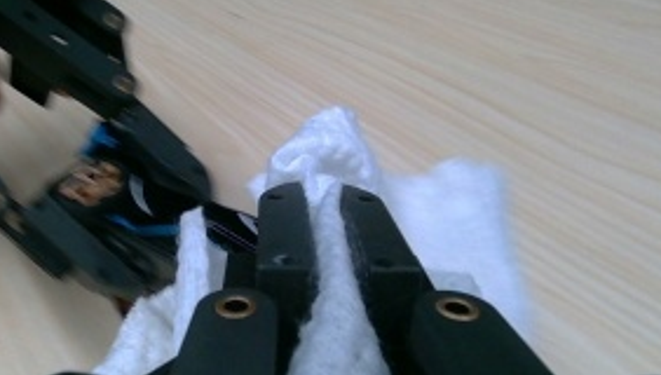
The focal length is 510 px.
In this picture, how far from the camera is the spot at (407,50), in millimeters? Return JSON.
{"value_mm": 305}
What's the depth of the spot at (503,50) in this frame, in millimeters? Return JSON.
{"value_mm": 303}
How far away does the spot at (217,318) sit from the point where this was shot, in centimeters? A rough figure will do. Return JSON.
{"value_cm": 7}
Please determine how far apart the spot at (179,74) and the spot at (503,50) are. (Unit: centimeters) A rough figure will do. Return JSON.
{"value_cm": 19}
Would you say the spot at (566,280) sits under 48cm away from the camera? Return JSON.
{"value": true}
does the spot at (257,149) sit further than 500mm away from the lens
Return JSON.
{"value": false}
